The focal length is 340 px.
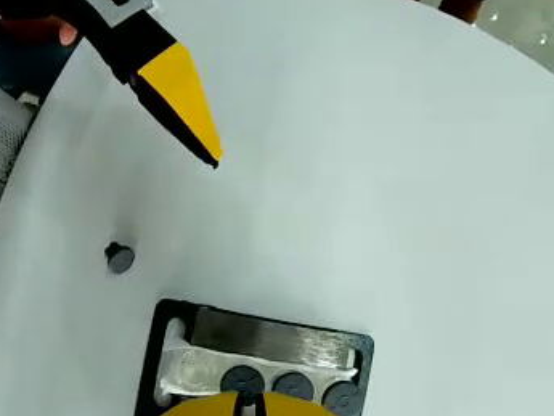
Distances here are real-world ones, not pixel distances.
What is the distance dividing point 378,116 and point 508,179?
142mm

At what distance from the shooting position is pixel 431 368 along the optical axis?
0.202 m

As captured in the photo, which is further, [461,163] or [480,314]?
[461,163]

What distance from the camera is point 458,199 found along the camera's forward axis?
24.9cm

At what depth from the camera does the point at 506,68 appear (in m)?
0.329

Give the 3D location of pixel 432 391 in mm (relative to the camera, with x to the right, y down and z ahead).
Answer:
(113, 127, 196)

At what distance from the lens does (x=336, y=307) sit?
0.209 meters

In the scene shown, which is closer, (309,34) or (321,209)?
(321,209)

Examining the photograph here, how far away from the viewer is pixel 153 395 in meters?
0.169

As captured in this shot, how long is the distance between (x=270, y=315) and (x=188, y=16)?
11.05 inches

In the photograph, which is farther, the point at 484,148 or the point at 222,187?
the point at 484,148

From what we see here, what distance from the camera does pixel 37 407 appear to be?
15.8 cm

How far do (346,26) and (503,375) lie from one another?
1.143 ft

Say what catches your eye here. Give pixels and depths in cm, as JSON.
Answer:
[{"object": "vise", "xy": [198, 333], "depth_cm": 15.1}, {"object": "table", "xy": [439, 169], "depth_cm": 25.6}, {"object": "dark stopper", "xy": [293, 384], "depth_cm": 13.5}, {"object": "loose stopper", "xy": [118, 257], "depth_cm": 19.2}]

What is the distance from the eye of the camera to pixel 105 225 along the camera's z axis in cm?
20.8

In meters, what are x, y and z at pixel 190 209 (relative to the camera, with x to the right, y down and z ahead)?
(-0.057, 0.001, 0.220)

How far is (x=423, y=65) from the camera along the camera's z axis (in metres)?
0.299

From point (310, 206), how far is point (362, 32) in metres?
0.201
